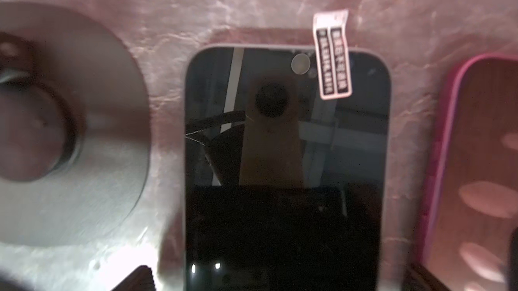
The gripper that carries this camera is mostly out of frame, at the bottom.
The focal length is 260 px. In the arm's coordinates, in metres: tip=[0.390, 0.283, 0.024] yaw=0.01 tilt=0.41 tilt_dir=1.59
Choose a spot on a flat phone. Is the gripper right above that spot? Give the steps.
Flat phone: at (286, 188)
Going straight down, the gripper lands at: (272, 277)
Error right in the picture ≈ 0.005 m
Error up in the picture ≈ 0.031 m
Picture right, in the arm's axes = (cos(yaw), sin(yaw)) = (cos(0.01), sin(0.01)) = (1.000, 0.010)
Picture up, in the arm's axes = (-sin(yaw), cos(yaw)) = (-0.010, 1.000)
Move = error right · picture right + error up · picture up = 0.005 · (1.000, 0.010) + 0.031 · (-0.010, 1.000) = (0.005, 0.031) m
New position = tip + move = (0.390, 0.283) + (0.005, 0.031) = (0.395, 0.314) m
Distance to move = √(0.005² + 0.031²) = 0.031 m
Lined up (within 0.02 m)? 0.031 ≥ 0.02, so no
